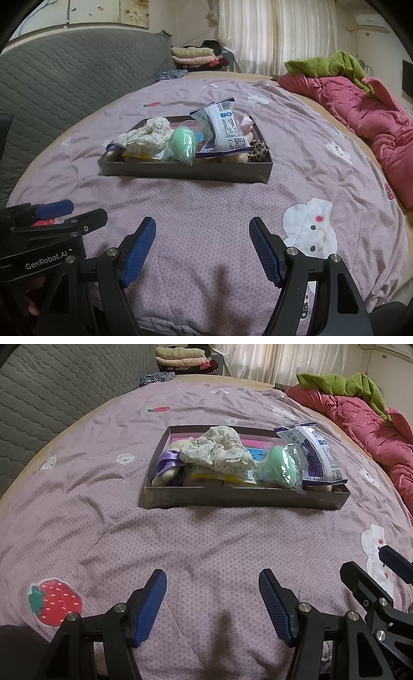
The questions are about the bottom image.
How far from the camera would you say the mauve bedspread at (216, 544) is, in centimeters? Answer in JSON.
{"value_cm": 19.0}
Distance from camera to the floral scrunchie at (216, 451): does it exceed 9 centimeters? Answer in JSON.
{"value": true}
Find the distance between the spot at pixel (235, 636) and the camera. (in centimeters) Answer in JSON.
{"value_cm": 12.6}
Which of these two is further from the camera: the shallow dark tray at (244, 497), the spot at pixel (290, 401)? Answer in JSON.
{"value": "spot at pixel (290, 401)"}
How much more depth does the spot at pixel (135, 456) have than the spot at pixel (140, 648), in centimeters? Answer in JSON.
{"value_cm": 19.1}
